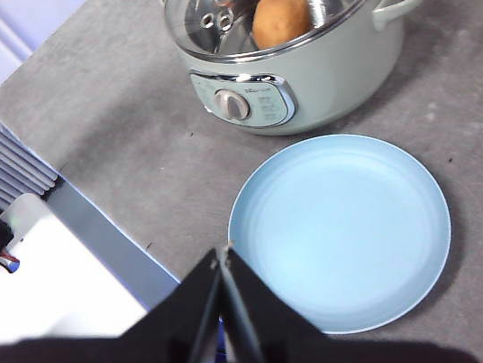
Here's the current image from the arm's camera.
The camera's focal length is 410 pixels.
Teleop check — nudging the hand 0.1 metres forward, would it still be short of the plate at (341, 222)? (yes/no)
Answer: yes
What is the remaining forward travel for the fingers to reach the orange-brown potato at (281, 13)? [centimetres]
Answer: 35.3 centimetres
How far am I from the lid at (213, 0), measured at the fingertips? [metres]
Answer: 0.443 metres
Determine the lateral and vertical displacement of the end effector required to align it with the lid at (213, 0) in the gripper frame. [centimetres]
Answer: 0.9 centimetres left; 9.7 centimetres up
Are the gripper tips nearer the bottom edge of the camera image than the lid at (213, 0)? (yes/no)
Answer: yes
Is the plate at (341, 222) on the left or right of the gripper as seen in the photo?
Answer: right
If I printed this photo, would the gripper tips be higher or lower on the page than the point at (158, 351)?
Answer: higher
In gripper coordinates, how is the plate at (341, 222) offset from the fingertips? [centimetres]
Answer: 11.7 centimetres right; 10.9 centimetres down; 23.8 centimetres forward
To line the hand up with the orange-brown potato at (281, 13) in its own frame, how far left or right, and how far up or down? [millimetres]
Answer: 65 millimetres right; 80 millimetres up
